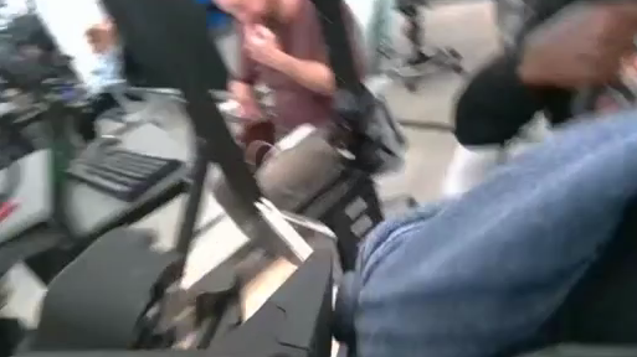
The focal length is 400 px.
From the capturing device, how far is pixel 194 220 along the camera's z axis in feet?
1.810

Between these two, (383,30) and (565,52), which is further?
(383,30)

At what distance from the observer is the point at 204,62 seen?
0.514 m

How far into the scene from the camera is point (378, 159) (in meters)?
0.808

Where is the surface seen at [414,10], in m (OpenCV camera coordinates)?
(0.791, -1.394, 3.392)

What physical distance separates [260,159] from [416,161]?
117.9 centimetres

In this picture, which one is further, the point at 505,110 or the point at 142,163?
the point at 142,163

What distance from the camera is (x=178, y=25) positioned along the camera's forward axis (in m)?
0.487

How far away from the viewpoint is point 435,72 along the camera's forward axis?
338.3 centimetres

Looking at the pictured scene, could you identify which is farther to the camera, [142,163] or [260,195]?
[142,163]

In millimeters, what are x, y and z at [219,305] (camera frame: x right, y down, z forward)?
(-58, 74, 231)

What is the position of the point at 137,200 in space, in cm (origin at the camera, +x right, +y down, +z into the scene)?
(-40.4, 4.9, 88.3)

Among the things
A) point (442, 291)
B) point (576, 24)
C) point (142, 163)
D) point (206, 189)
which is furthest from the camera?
point (142, 163)

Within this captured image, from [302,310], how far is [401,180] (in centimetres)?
225.3

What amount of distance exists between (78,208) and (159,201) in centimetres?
21.7

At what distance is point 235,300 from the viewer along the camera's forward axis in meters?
0.245

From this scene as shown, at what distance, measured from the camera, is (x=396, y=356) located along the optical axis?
0.074 m

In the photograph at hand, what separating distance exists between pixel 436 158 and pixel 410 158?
159 mm

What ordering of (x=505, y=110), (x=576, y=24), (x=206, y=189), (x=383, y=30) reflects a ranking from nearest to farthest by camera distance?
(x=206, y=189), (x=576, y=24), (x=505, y=110), (x=383, y=30)

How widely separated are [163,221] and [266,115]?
0.700 metres

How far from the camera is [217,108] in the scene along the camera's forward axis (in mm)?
540

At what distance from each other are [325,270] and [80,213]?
101.0 centimetres

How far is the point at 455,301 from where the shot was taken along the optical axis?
71 mm
